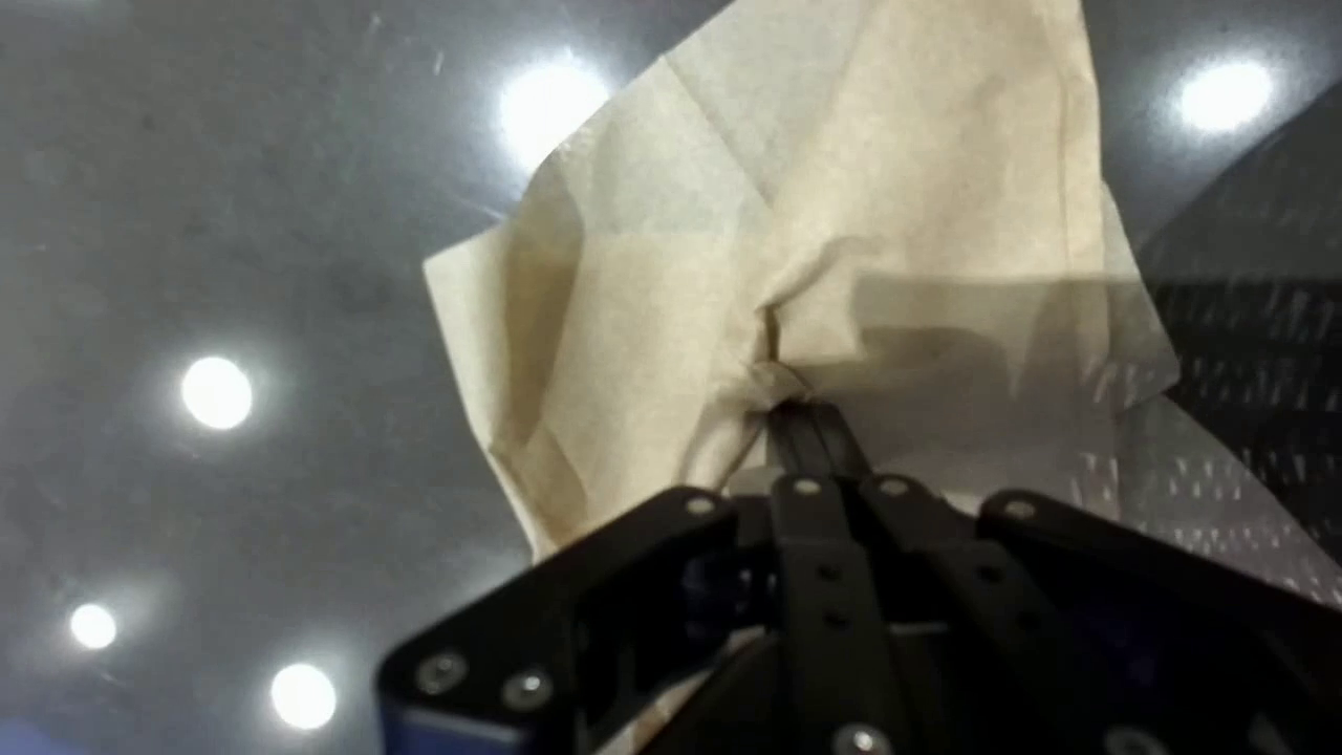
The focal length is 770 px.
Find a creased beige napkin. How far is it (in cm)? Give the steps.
Position in the image: (818, 221)
Opposite edges: (431, 293), (1126, 243)
Size in pixels = sqrt((1126 - 431)^2 + (293 - 243)^2) = 697 px
True size: about 14.7 cm
Depth = focal length * true size / size in pixels = 770 * 14.7 / 697 = 16.2 cm
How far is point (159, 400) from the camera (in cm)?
20.1
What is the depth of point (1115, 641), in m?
0.108
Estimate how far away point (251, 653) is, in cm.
21.3
